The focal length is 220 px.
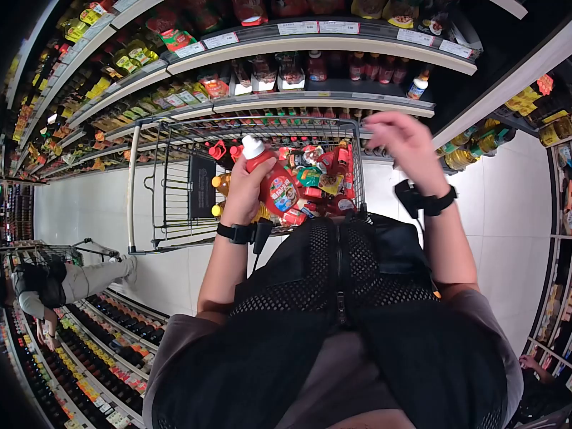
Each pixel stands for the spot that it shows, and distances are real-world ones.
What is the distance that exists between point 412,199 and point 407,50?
1.296ft

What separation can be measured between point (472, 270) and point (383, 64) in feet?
2.266

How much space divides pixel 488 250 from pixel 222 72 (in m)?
2.140

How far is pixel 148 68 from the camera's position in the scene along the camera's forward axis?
49.2 cm

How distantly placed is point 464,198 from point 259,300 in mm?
1774

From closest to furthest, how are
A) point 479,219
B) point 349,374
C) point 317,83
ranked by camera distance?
point 349,374 → point 317,83 → point 479,219

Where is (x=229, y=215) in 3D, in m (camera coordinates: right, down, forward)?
(-0.100, 0.002, 0.384)

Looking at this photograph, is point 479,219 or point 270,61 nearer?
point 270,61

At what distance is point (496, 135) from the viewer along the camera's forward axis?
56.0 centimetres

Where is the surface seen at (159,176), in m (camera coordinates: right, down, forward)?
(-0.469, -0.137, 0.702)

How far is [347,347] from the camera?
171 millimetres

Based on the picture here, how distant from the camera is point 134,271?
1792 mm

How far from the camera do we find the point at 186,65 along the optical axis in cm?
49.3

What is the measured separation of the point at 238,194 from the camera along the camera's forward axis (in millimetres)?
373

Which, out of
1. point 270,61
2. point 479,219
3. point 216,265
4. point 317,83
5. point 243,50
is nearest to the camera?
point 216,265

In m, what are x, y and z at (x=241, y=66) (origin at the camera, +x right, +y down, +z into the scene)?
(-0.176, -0.529, 0.649)

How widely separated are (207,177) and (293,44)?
0.649 m

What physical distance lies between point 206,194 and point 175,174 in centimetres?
17.3

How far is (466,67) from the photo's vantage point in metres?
0.332

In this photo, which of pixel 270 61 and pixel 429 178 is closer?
pixel 429 178

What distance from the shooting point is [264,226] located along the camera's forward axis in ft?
1.392

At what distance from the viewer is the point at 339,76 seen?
2.334 feet

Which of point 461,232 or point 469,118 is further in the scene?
point 469,118
